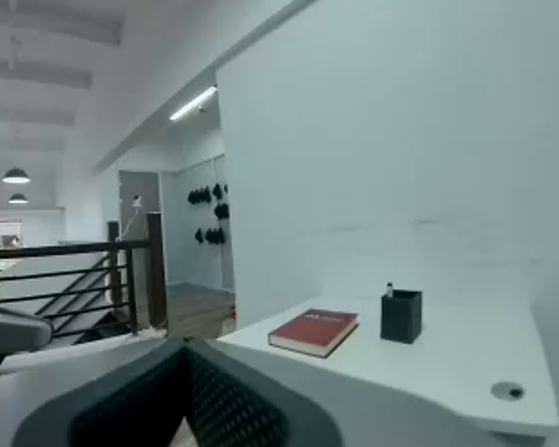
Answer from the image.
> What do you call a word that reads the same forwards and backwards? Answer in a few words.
A palindrome
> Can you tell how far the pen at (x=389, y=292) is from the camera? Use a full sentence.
The pen at (x=389, y=292) sits 0.73 m from the camera.
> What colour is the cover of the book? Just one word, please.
Red
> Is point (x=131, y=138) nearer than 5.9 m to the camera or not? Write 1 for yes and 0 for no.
1
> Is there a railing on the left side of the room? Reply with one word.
Yes
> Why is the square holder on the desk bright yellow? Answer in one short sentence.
The holder on the desk is actually black, not yellow.
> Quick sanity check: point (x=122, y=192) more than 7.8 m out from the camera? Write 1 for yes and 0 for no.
0
